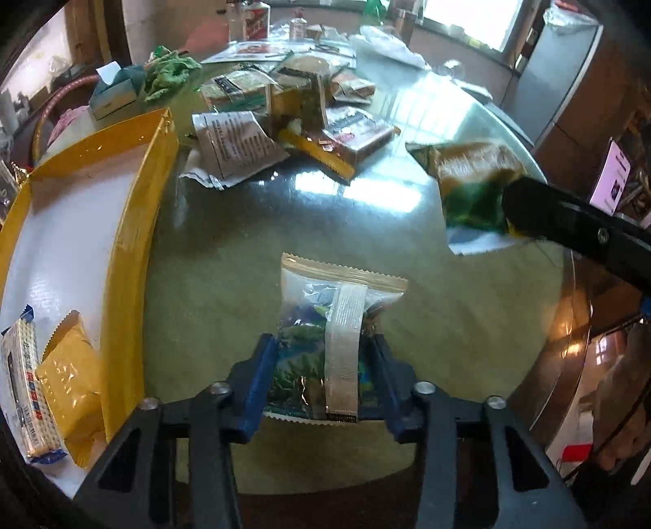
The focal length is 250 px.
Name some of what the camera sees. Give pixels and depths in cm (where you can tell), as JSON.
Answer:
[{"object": "tissue box", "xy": [118, 93]}, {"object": "yellow packet", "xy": [67, 390]}, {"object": "cracker pack", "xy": [22, 386]}, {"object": "green cloth", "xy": [171, 75]}, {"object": "round glass-topped table", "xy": [448, 325]}, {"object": "yellow tray", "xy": [134, 228], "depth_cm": 11.1}]

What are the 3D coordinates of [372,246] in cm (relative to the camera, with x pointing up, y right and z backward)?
(2.2, 3.9, -19.6)

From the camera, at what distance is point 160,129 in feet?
0.45

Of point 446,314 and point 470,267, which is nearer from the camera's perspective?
point 446,314

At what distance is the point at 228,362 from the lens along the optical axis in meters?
0.14

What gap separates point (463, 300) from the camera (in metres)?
0.18

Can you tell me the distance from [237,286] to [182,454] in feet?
0.41

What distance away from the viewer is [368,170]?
0.23 metres

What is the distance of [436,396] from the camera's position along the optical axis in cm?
6.9

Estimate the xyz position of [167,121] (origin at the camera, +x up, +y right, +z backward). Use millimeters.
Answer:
(128, -129, -150)

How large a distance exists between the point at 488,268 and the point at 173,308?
0.27 m

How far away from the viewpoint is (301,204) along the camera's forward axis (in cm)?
20.5

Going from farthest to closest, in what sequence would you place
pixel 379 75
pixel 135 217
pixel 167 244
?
pixel 379 75 > pixel 167 244 > pixel 135 217

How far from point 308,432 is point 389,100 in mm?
425

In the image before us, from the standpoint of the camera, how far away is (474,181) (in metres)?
0.07

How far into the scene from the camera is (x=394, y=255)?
19.5cm

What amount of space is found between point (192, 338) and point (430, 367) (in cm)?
16.5
